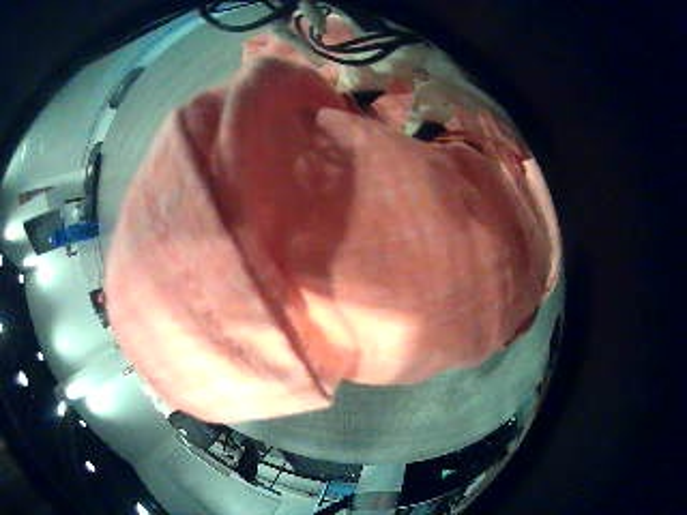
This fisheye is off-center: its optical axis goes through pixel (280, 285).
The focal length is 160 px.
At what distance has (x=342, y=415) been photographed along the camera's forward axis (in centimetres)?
10.9

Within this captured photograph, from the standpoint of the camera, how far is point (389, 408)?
0.088m

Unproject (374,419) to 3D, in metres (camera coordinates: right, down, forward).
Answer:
(0.080, 0.113, 0.096)

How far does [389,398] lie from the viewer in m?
0.086

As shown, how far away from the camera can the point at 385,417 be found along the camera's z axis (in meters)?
0.091

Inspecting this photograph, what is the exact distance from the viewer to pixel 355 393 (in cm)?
9.7

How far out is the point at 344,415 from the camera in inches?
4.24

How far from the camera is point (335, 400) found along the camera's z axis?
106mm

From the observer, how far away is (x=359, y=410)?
100 mm

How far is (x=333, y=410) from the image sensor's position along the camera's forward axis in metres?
0.111
